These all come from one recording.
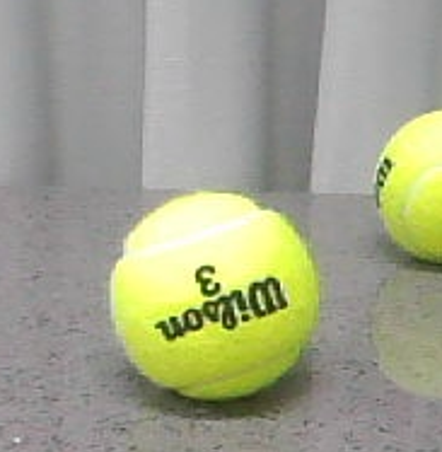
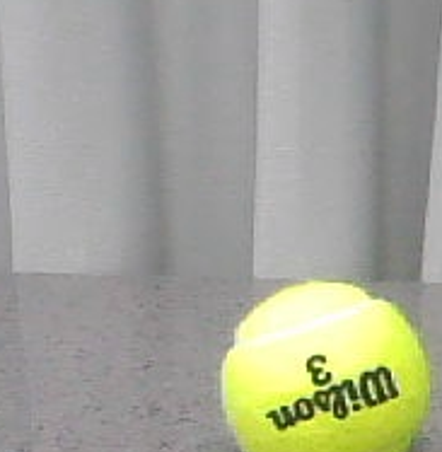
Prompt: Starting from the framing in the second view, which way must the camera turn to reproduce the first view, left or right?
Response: Right

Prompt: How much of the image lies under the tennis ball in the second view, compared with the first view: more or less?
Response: Less

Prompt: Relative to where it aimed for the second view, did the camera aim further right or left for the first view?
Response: Right

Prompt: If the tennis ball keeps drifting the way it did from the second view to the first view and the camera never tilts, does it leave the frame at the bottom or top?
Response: Top

